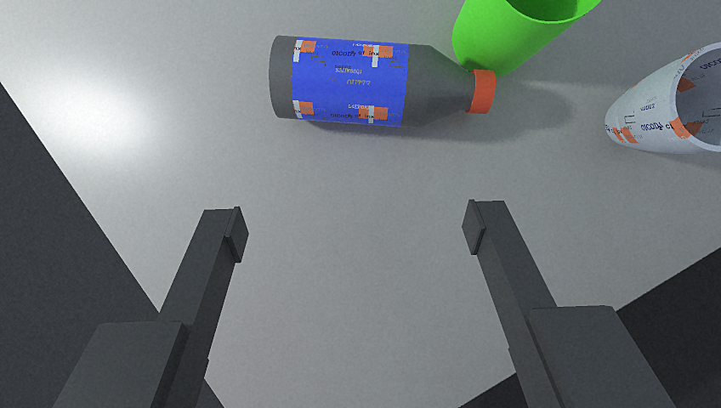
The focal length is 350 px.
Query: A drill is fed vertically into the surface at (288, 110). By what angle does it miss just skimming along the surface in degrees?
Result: 24
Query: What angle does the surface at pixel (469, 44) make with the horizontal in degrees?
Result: 89
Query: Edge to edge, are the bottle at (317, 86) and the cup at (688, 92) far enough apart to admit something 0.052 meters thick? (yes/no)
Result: yes
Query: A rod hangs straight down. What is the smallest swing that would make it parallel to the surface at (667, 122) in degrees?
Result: 1
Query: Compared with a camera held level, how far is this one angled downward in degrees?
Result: 86
